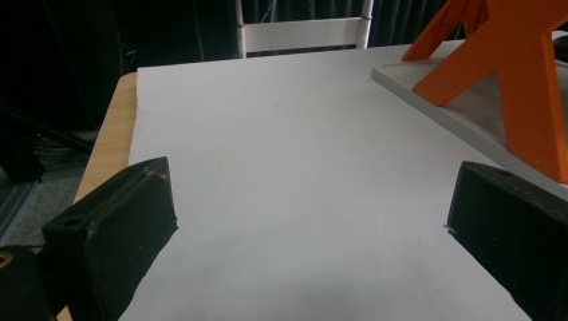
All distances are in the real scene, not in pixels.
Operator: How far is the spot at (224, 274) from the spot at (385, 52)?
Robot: 38.6 centimetres
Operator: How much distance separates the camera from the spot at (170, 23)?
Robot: 148.5 centimetres
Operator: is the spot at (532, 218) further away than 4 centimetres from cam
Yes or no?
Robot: yes
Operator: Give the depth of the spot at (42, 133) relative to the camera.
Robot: 107.1 centimetres
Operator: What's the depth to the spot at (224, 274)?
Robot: 14.3 centimetres
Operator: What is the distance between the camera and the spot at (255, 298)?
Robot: 13.3 centimetres
